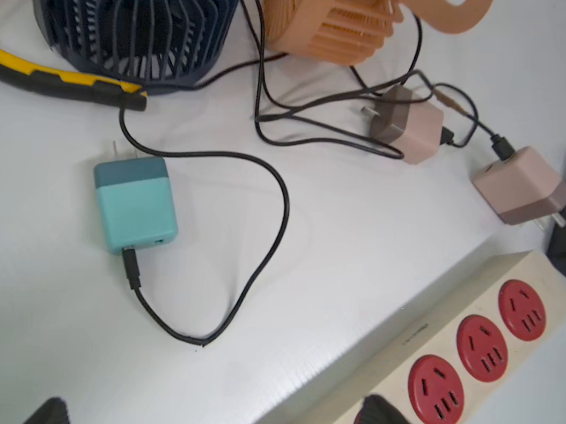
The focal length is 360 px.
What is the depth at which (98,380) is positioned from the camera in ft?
0.59

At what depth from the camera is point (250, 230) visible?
24.1cm

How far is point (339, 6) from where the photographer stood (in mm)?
213

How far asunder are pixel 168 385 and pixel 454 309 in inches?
7.47

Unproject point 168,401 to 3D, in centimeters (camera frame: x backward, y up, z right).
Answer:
(-19.3, -9.9, -6.4)

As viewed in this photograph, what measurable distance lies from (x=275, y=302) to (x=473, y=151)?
0.739 ft

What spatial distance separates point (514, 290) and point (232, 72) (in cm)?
24.2

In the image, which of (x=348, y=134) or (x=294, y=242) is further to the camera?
(x=348, y=134)

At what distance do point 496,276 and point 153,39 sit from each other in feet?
0.89

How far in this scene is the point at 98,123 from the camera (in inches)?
8.56

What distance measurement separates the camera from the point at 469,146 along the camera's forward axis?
0.35 m

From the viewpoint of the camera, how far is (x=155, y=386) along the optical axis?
0.19 meters

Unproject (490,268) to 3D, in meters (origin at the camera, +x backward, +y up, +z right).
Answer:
(-0.302, -0.039, 0.148)

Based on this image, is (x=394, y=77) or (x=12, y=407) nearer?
(x=12, y=407)

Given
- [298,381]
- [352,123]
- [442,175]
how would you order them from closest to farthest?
[298,381] < [352,123] < [442,175]

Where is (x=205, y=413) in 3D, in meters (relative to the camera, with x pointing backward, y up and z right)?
(-0.199, -0.107, -0.045)

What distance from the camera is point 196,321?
0.21 m

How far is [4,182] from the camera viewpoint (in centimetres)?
18.5

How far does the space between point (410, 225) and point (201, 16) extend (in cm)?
20.4

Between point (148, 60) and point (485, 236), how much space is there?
285 mm

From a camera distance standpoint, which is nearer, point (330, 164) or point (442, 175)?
point (330, 164)

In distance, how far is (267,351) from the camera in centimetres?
22.4

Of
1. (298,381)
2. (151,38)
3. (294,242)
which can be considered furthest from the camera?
(294,242)
